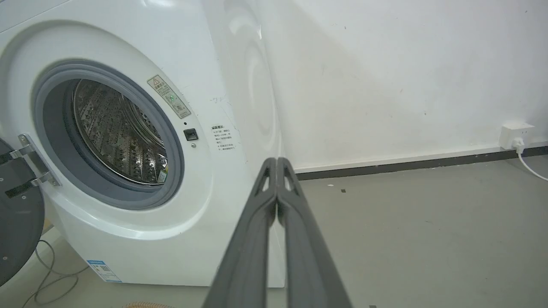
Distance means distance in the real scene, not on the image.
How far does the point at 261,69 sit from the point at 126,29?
36.3cm

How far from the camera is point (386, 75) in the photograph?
759 millimetres

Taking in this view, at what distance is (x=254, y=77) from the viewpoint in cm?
51.0

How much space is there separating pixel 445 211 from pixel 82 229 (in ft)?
3.602

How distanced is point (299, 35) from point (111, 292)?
1.079 metres

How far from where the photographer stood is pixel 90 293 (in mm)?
680

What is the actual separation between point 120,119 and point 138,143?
93 millimetres

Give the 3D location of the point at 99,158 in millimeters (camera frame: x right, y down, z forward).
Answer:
(-474, 16, 565)

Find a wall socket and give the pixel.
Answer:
[516, 130]

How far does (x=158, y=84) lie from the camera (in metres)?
0.352

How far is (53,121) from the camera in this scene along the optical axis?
441mm

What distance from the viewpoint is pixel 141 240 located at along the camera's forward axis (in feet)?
1.734

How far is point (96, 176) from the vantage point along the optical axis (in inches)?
20.95

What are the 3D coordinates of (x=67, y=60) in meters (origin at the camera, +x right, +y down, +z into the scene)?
(-0.360, -0.162, 0.353)

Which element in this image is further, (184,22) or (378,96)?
(378,96)

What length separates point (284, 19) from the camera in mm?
715

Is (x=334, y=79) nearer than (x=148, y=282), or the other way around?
(x=148, y=282)

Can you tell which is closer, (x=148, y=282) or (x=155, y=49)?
(x=155, y=49)
